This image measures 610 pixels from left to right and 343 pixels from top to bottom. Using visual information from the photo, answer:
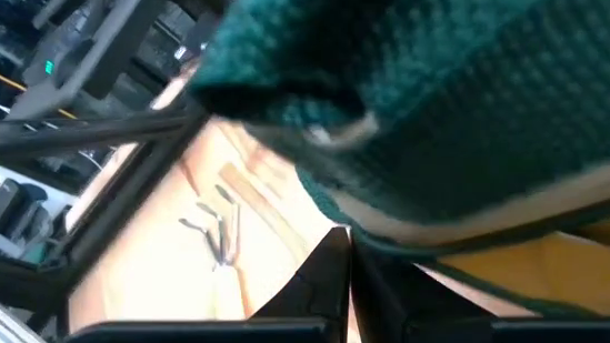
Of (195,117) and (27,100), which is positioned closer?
(195,117)

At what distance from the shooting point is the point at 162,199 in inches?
14.46

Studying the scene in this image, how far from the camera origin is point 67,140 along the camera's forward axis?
335 mm

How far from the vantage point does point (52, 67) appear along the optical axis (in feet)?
2.302

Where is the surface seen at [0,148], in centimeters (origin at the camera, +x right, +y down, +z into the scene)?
(-25.6, -2.0, 31.2)

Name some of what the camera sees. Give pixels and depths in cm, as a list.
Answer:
- rake (220, 250): 26.3 cm

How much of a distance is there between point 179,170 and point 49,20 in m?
1.040

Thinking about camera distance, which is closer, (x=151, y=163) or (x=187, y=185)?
(x=187, y=185)

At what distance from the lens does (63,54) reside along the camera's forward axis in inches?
27.72

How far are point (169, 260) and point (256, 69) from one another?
0.289m

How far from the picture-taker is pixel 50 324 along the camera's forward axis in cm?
37.6

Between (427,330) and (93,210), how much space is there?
452 mm

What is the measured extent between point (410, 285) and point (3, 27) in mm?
3602

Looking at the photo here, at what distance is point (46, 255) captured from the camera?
1.310ft

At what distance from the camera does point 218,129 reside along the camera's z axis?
1.208 ft

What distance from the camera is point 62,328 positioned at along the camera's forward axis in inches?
14.27

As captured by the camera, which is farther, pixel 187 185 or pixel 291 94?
pixel 187 185

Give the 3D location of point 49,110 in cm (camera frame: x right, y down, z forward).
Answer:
(-51.4, -12.3, 74.4)
